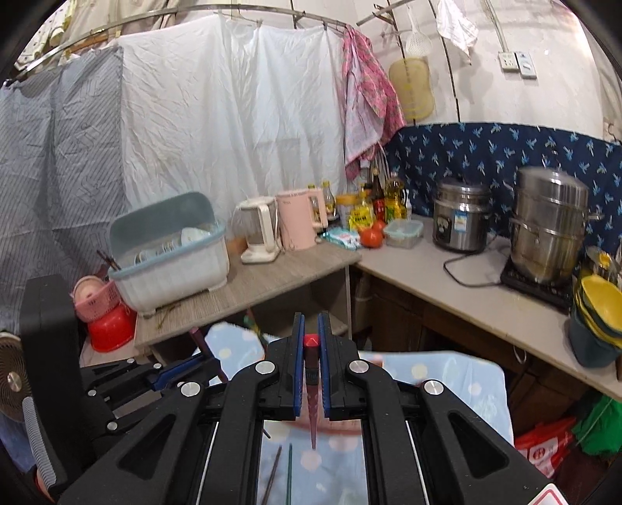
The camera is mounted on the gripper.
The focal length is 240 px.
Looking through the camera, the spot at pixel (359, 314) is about 1.089 meters away.
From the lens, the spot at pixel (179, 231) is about 0.777 meters away.
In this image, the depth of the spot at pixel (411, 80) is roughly 0.970 meters.
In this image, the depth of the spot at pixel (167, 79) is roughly 0.580 meters.
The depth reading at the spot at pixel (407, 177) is 1.235 meters.
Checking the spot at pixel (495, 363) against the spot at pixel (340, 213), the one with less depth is the spot at pixel (495, 363).
